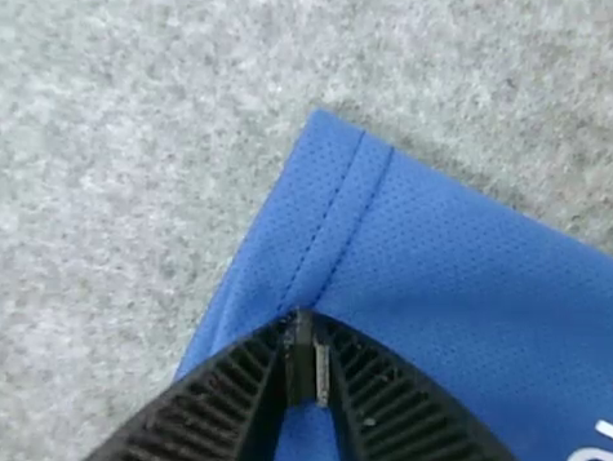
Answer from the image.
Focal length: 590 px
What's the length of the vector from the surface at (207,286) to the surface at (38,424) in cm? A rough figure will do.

5

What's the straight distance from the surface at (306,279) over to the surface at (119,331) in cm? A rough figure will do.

4

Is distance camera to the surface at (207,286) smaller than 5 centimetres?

no

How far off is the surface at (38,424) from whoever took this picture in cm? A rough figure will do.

13

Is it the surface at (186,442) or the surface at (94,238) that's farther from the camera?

surface at (94,238)

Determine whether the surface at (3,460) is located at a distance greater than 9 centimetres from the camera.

yes

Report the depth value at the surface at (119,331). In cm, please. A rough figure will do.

12

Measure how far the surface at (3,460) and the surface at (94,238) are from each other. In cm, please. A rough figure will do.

5

